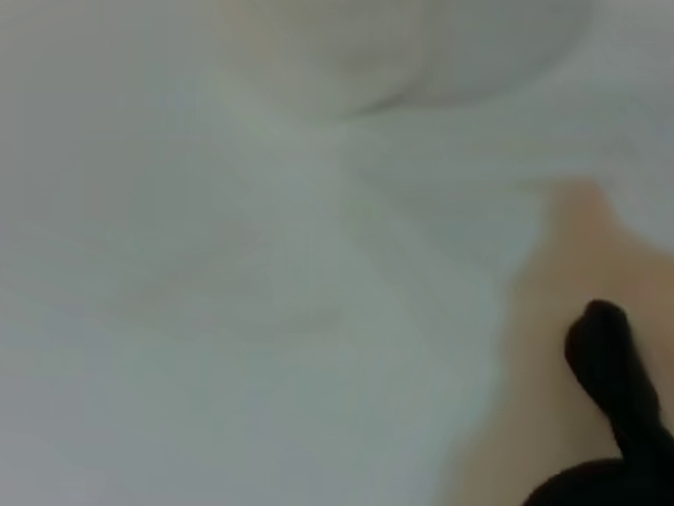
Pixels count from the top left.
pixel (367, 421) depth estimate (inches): 8.4
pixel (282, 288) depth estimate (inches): 9.1
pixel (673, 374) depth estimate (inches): 8.4
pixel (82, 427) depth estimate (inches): 8.6
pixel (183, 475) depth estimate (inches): 8.3
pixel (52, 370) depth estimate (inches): 8.9
